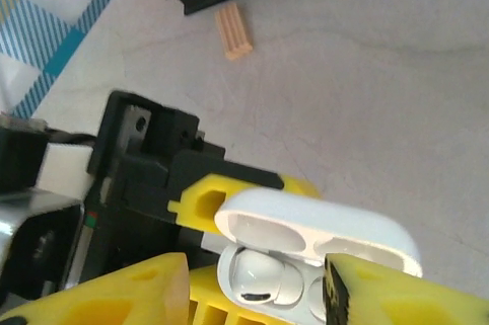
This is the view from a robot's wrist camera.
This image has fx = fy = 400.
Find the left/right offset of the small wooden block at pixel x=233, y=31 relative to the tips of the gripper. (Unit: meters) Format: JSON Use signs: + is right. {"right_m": -0.019}
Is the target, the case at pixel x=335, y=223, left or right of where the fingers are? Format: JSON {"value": "right"}
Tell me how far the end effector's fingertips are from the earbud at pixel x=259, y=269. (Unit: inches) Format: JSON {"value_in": 1.2}
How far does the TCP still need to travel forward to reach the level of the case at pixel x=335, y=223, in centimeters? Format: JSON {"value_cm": 1.8}
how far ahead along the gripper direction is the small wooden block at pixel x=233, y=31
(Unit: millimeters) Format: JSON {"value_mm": 360}
